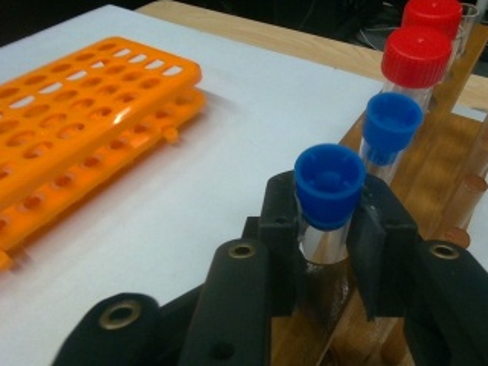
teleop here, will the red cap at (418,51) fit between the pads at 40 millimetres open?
Yes.
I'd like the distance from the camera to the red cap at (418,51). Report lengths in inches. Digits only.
4.1
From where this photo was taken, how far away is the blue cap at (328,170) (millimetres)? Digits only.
84
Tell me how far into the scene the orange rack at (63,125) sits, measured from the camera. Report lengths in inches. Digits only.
8.8
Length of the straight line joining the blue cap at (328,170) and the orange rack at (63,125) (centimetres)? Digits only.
21.9
